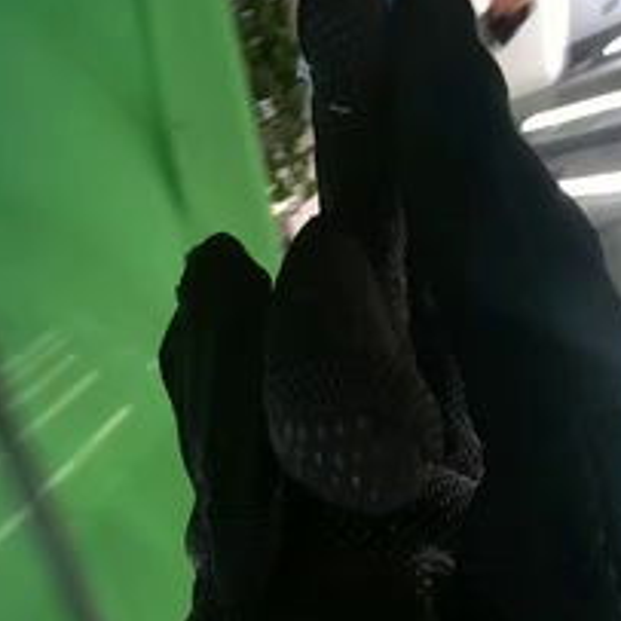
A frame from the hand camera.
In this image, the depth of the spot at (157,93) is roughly 1135 mm.
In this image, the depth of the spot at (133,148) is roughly 1083 mm.
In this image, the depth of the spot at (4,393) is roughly 922 mm.
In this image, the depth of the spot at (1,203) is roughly 894 mm.
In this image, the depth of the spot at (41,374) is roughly 973 mm.
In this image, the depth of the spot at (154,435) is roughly 1174 mm.
